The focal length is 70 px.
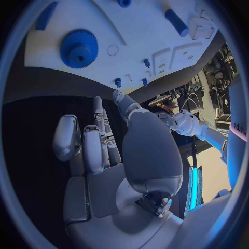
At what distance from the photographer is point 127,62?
149mm

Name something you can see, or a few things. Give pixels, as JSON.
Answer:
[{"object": "gear", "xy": [79, 48]}]

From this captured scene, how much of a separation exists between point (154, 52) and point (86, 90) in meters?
0.218

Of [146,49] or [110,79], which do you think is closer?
[146,49]

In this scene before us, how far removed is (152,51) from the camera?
0.417 ft

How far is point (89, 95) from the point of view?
0.781 feet

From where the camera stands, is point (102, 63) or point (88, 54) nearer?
point (88, 54)

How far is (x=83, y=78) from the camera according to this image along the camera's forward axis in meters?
0.146

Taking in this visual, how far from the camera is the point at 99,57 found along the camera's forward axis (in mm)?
111

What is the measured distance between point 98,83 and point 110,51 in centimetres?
10.1

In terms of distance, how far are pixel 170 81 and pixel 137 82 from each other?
0.839 feet

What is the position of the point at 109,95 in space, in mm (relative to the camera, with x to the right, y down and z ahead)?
(-64, -108, 311)

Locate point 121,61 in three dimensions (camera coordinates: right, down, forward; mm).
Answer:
(-4, -121, 141)

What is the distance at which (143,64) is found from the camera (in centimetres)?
16.8

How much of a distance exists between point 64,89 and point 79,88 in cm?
4.7

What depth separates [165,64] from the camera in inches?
6.72

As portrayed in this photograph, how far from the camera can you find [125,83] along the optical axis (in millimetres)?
250

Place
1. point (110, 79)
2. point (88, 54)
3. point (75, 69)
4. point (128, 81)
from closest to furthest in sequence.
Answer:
point (88, 54)
point (75, 69)
point (110, 79)
point (128, 81)
